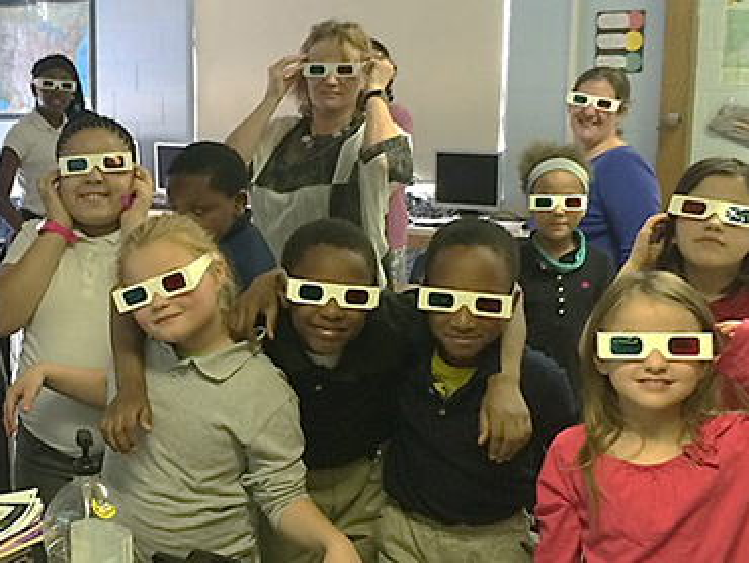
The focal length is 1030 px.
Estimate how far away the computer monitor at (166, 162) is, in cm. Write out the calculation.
Edges: (179, 143), (156, 188)
Real span ≈ 31.8 cm
Apparent span = sqrt((179 - 156)^2 + (188 - 143)^2) = 51 px
Distance from the camera = focal length * real span / apparent span = 1030 * 31.8 / 51 = 642.2 cm
